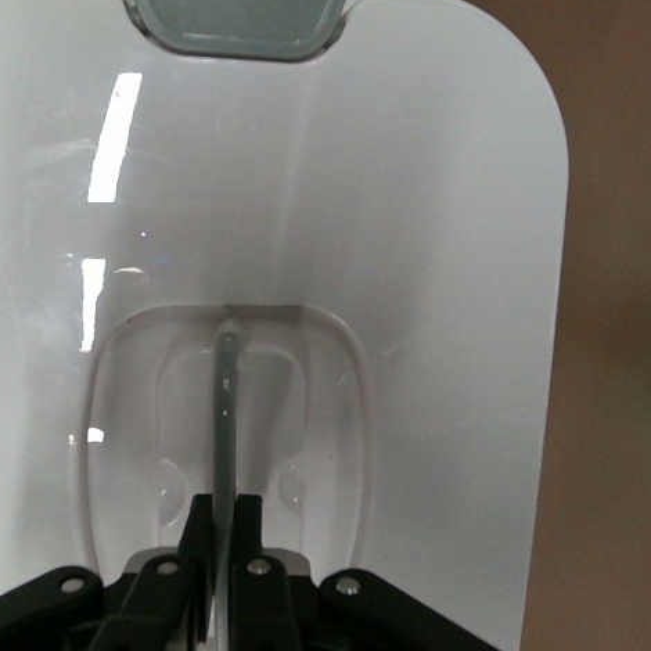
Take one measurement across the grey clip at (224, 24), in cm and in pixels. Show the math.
True span: about 7.0 cm
Edges: (135, 24), (338, 24)
Span in pixels = 338 - 135 = 203 px
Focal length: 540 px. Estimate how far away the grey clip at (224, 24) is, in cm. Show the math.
Depth = focal length * true span / span in pixels = 540 * 7.0 / 203 = 18.6 cm
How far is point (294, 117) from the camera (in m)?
0.193
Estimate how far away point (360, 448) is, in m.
0.218
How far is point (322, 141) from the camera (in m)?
0.197
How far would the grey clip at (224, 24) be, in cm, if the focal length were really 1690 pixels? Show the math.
Depth = focal length * true span / span in pixels = 1690 * 7.0 / 203 = 58.3 cm
